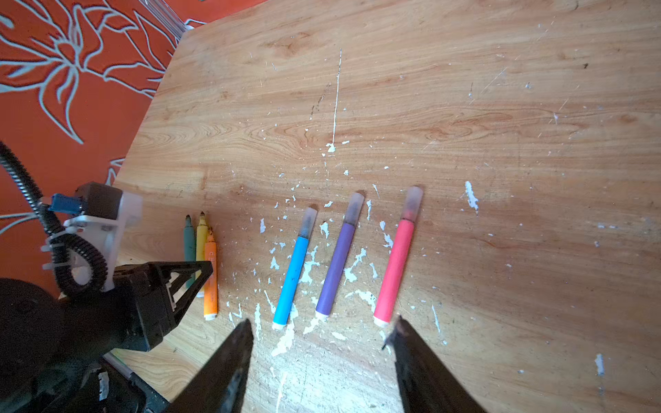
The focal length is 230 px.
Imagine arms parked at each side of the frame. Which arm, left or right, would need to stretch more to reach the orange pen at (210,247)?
right

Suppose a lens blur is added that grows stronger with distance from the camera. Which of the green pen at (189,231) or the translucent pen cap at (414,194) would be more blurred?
the green pen

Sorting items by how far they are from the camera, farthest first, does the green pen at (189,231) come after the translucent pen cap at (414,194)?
no

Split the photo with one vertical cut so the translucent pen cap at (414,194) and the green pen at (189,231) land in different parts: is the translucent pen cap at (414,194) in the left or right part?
right

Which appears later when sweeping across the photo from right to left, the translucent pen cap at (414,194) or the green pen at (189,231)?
the green pen

